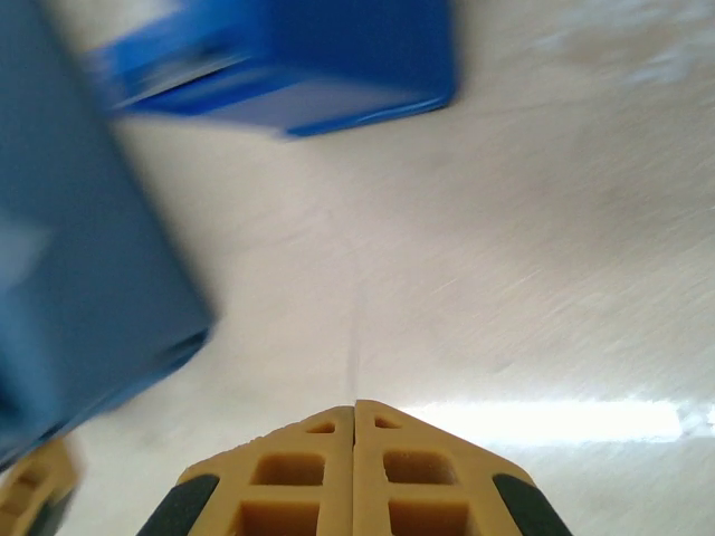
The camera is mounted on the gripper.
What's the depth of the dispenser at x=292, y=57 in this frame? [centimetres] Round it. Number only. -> 7
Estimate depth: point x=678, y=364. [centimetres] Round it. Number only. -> 11
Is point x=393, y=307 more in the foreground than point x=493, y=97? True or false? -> False
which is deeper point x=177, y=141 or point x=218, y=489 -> point x=177, y=141
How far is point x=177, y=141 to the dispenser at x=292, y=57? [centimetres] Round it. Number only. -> 13
